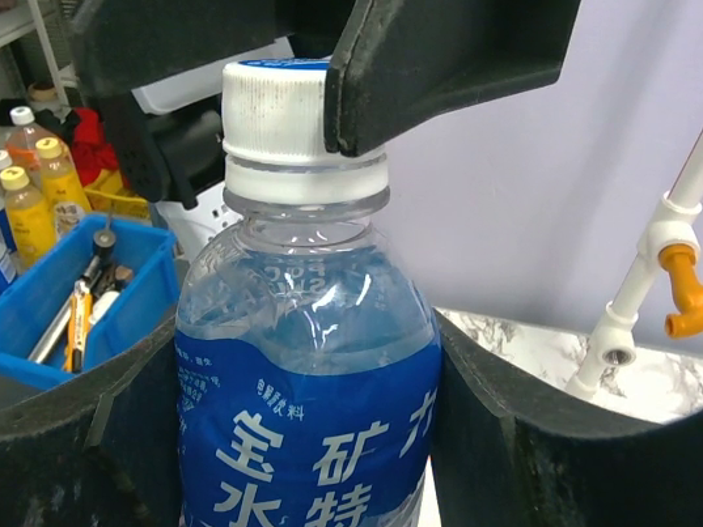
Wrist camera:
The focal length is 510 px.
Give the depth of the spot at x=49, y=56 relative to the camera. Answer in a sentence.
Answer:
The spot at x=49, y=56 lies at roughly 2.202 meters from the camera.
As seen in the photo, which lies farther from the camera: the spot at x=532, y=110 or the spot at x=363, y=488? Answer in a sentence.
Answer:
Of the spot at x=532, y=110 and the spot at x=363, y=488, the more remote from the camera is the spot at x=532, y=110.
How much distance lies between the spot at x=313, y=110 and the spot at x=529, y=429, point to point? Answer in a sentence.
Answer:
From the spot at x=313, y=110 to the spot at x=529, y=429 it is 0.059 meters.
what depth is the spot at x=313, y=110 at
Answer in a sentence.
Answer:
From the viewpoint of this photo, the spot at x=313, y=110 is 0.087 meters away.
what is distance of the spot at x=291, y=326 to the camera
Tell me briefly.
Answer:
The depth at the spot at x=291, y=326 is 0.089 meters.
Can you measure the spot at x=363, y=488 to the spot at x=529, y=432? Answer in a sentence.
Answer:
A string stretched from the spot at x=363, y=488 to the spot at x=529, y=432 would measure 0.047 meters.
